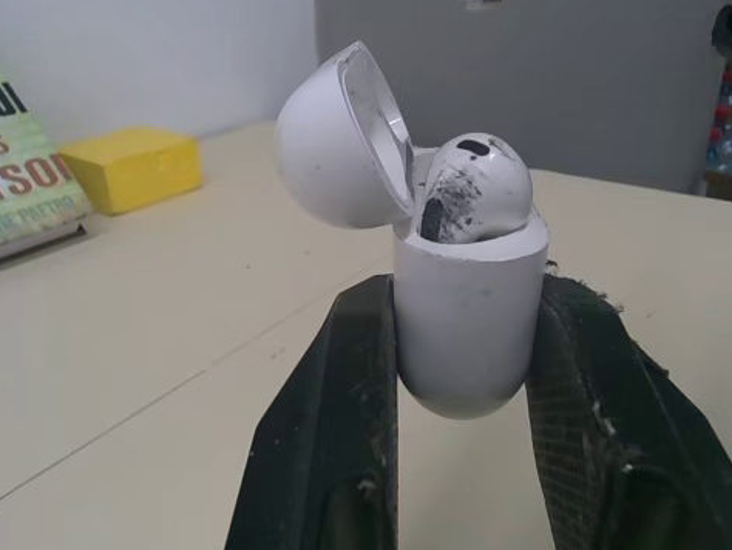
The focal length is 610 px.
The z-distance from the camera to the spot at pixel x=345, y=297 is 0.087 m.
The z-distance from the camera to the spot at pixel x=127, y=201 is 0.554 m.
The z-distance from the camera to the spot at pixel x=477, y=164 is 0.072 m.
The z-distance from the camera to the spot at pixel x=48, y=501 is 0.264 m.
